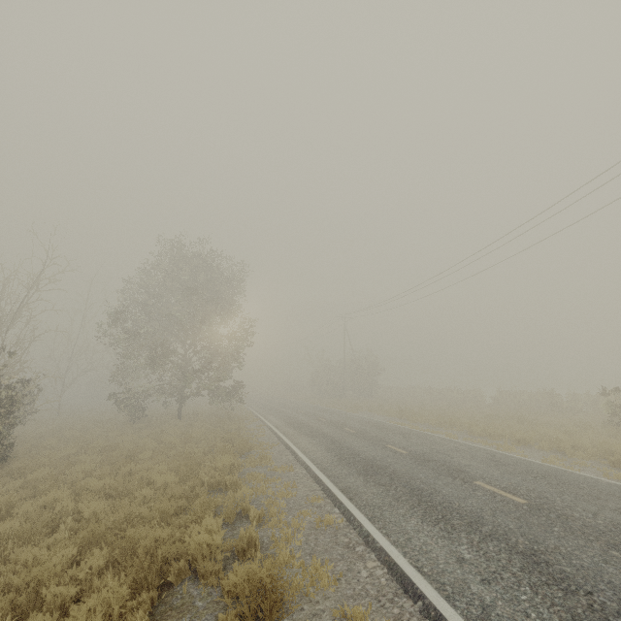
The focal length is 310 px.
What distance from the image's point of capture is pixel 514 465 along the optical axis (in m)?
9.92

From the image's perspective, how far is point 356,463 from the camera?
35.1 ft

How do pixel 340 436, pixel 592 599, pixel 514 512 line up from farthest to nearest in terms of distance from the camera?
pixel 340 436 → pixel 514 512 → pixel 592 599

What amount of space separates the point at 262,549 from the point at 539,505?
19.7 ft

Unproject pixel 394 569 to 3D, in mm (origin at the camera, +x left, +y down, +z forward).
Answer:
(-1363, 4200, 5043)

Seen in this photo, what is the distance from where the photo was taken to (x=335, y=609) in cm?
423

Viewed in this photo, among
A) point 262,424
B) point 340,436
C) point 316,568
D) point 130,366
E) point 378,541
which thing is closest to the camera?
point 316,568

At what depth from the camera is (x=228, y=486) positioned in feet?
29.4

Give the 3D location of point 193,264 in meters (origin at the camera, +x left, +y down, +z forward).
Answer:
(8.07, -3.18, 21.42)

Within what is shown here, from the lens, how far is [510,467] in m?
9.69

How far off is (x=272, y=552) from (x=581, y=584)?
4783 mm

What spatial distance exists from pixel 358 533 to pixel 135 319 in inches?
915

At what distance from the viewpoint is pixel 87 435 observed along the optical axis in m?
18.7

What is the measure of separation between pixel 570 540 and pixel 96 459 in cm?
1541

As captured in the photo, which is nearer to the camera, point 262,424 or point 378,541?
point 378,541

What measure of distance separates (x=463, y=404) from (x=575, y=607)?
1036 inches

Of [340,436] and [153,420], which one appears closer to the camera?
[340,436]

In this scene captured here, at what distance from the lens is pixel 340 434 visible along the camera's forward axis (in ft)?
52.4

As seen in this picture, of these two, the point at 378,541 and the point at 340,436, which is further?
the point at 340,436

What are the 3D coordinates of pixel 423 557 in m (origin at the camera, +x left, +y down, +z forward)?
(-1.89, 4.13, 5.19)

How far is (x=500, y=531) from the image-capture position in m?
5.79

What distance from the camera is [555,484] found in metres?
8.06
